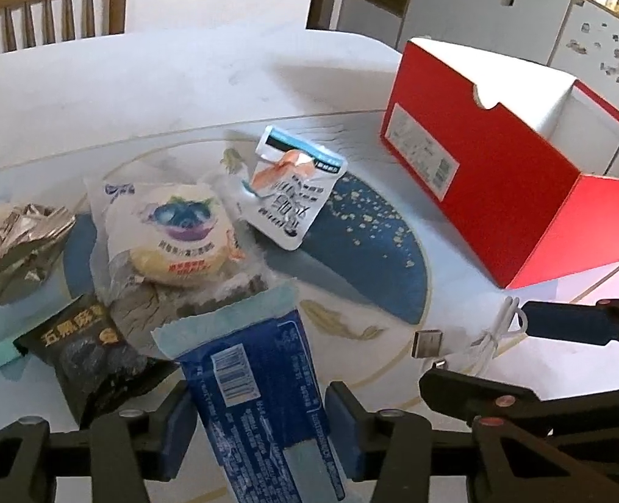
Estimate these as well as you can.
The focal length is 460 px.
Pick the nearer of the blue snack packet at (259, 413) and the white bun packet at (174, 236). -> The blue snack packet
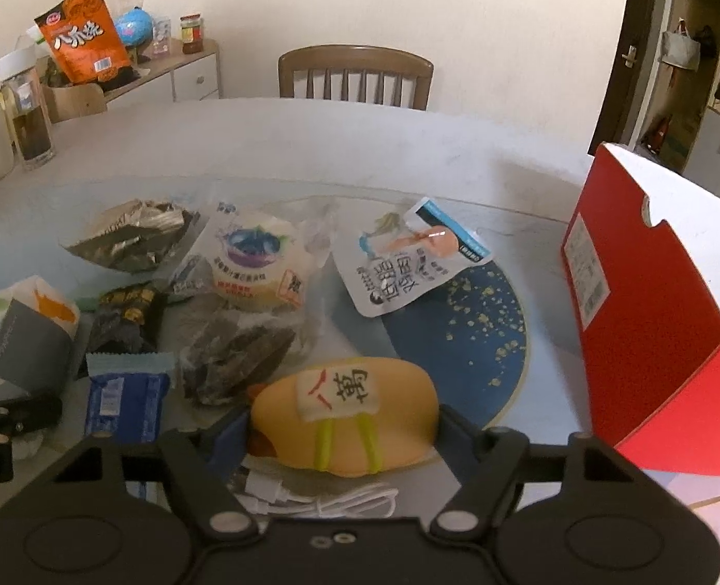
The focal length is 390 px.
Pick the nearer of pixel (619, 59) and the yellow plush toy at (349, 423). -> The yellow plush toy at (349, 423)
